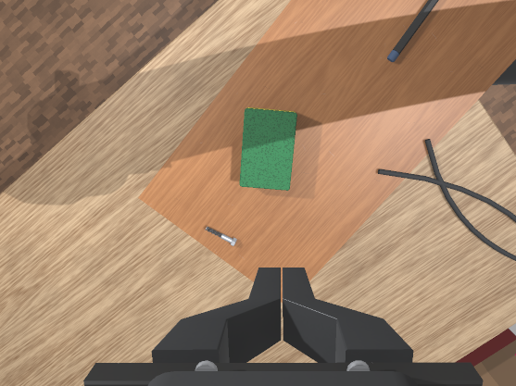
For pointing straight at the pencil at column 420, row 18, is the needed shift up or down in the camera frame? up
For the gripper to line up with the sponge at column 268, row 148, what vertical move in the tool frame is needed? Answer in centimeters. Leave out the unit. Use signs: + is up. 0.8
What forward distance along the gripper's pointing direction separates the fingertips from the bolt at column 222, row 236? Answer in centimeters. Leave out the unit. 26.7
Ignoring left-right and up-down, how far ahead of the fingers along the tool axis is the pencil at column 420, row 18? Answer in centimeters. Leave out the unit. 27.1
vertical distance from gripper axis to the spot at pixel column 166, row 123 (end-effector frame)? Answer in centimeters. Leave out the unit. Use signs: + is up. 3.2
Relative to the gripper, how far over to the left or right is the sponge at column 268, row 148? Answer in centimeters. Leave out the unit. Use signs: + is right. -1.4
Would the gripper have to move left or right to meet the pencil at column 420, row 18? right
the 3d offset from hand to the spot at pixel column 331, row 143 in hand frame
Answer in centimeters. Leave out the unit. Count right and up and forward as positive. [5.9, 1.0, 27.7]
